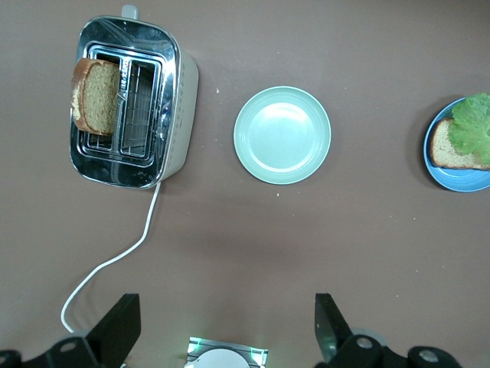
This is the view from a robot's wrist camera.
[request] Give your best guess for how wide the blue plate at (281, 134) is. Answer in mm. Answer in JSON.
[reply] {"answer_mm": 197}
